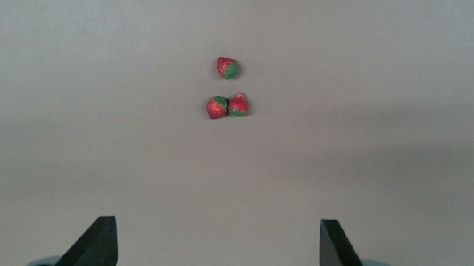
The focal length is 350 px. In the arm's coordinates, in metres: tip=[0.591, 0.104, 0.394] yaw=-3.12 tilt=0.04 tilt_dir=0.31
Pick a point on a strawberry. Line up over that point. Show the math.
Strawberry: pixel (238, 106)
Going straight down, the gripper lands at: (244, 107)
Gap right in the image ≈ -0.008 m
Gap up in the image ≈ 0.001 m
Image right, in the arm's axes = (cos(yaw), sin(yaw)) = (cos(-3.12), sin(-3.12)) = (-1.000, -0.022)
Image up, in the arm's axes = (-sin(yaw), cos(yaw)) = (0.022, -1.000)
Move = gap right · image right + gap up · image up = -0.008 · (-1.000, -0.022) + 0.001 · (0.022, -1.000) = (0.008, -0.001) m
Target = tip + move = (0.591, 0.104) + (0.008, -0.001) = (0.599, 0.103) m
Distance to move = √(0.008² + (-0.001)²) = 0.008 m
Already lined up (within 0.02 m)? 0.008 < 0.02, so yes
